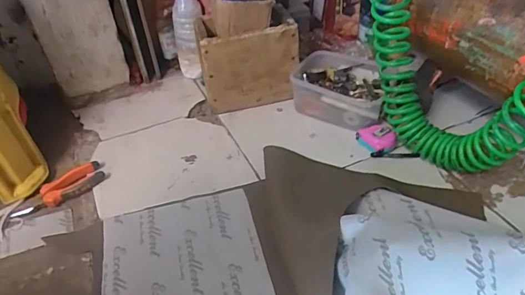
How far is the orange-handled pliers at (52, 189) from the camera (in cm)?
74.8
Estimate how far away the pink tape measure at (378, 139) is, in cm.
77.9
